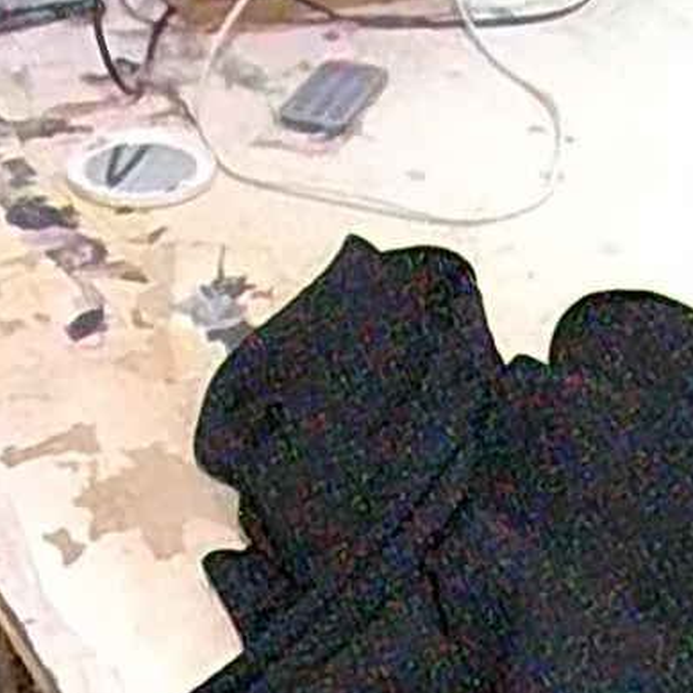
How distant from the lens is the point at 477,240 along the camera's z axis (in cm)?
60.4

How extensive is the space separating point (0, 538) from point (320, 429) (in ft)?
0.386

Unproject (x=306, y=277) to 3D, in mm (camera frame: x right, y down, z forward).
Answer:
(-18, -31, 569)

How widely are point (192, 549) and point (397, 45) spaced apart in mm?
453

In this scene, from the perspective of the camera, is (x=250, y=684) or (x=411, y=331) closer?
(x=250, y=684)

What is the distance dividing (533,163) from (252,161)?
0.148 m

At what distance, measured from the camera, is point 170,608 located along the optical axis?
0.407 meters

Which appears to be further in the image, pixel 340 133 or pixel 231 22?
pixel 231 22

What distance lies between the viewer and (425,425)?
443 mm

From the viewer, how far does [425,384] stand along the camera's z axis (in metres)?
0.460

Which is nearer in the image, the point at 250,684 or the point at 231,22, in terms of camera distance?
the point at 250,684

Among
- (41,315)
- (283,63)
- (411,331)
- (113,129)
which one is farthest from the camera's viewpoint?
(283,63)

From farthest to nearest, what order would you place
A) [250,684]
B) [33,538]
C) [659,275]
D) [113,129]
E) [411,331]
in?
[113,129]
[659,275]
[411,331]
[33,538]
[250,684]

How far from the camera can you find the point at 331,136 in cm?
67.8

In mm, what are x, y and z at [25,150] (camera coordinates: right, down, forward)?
(-168, -102, 657)

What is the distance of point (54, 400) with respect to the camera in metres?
0.496

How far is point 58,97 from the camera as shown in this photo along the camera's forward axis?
69.6 cm

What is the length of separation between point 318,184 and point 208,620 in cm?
28.8

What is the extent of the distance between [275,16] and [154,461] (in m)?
0.412

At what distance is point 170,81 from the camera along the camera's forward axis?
0.722 m

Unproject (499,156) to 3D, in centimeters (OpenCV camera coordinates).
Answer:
(8.1, -10.1, 66.7)

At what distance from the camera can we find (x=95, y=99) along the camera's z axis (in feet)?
2.306

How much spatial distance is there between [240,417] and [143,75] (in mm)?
328
